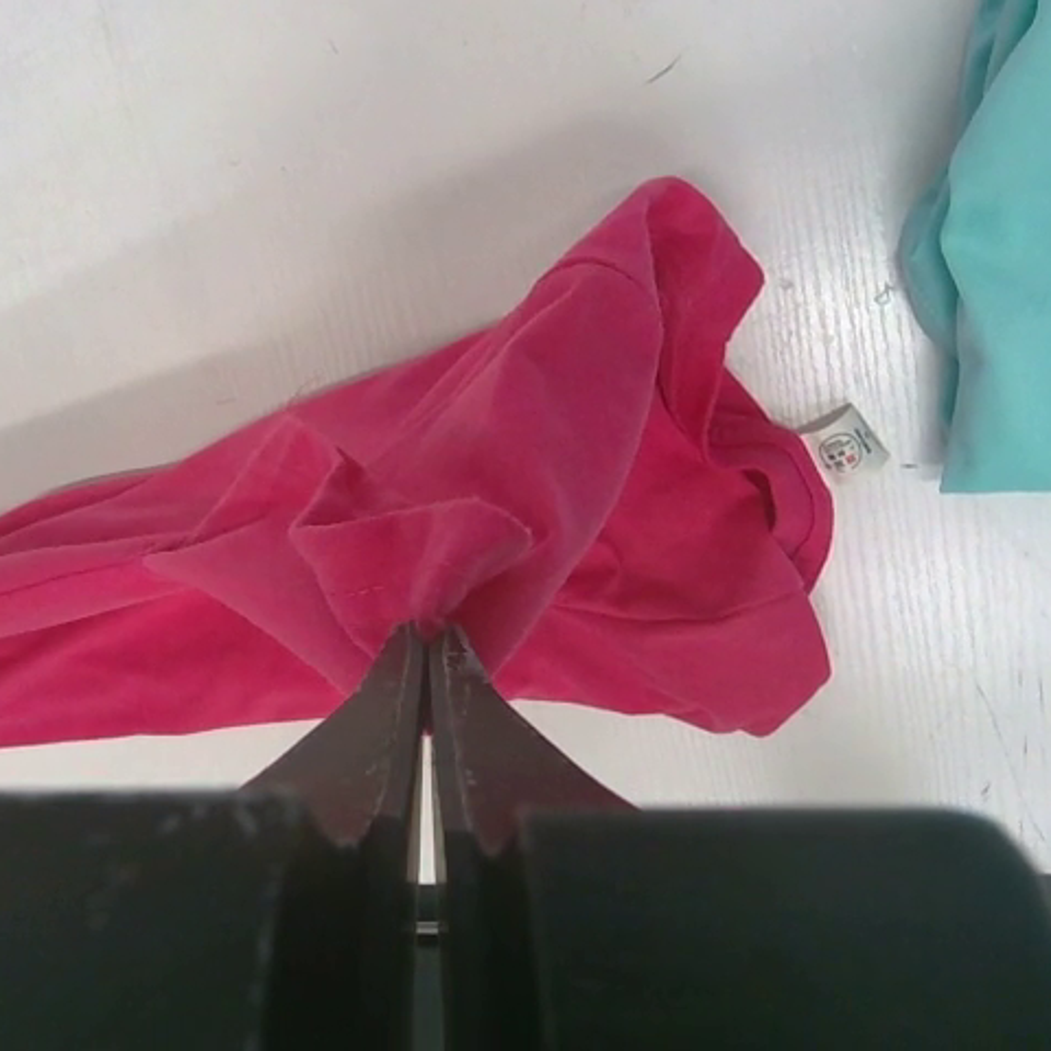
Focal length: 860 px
Prompt: Is the small white label at pixel (848, 447) more than 1.9 inches wide, edge to edge?
A: Yes
B: No
Response: B

Prompt: How far away does the pink cloth at pixel (546, 425) sit from the point where this was shot?
A: 13.5 inches
B: 8.1 inches
Response: B

